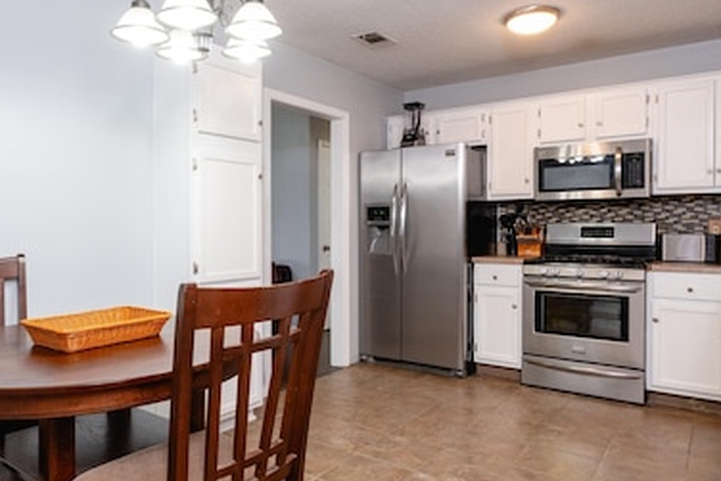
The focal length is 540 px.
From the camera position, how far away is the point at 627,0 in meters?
3.22

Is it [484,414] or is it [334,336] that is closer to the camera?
[484,414]

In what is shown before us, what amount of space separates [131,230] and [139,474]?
173 cm

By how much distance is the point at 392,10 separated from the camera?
3257 mm

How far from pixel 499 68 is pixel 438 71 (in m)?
0.50

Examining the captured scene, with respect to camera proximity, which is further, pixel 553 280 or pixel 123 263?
pixel 553 280

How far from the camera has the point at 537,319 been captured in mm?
4061

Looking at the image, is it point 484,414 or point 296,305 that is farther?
point 484,414

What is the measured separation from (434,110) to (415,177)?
1.09 m

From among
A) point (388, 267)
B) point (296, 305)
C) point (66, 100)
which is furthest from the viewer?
point (388, 267)

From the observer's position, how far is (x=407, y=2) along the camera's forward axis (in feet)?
10.4

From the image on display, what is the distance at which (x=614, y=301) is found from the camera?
3.81m

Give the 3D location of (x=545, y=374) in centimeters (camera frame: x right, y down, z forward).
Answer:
(131, 95, 403)

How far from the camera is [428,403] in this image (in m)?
3.66

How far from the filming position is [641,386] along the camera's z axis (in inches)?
147

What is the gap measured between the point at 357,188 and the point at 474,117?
3.69 feet

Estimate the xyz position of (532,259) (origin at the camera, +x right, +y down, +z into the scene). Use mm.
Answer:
(1253, 134, 4128)

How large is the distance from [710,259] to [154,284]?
3.72 metres

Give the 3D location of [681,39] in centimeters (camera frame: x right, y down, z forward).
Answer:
(224, -142, 395)

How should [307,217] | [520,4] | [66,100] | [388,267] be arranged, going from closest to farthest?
[66,100] → [520,4] → [388,267] → [307,217]

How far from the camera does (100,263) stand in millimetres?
2674

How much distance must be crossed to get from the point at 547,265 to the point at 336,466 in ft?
7.17

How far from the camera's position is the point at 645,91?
392 cm
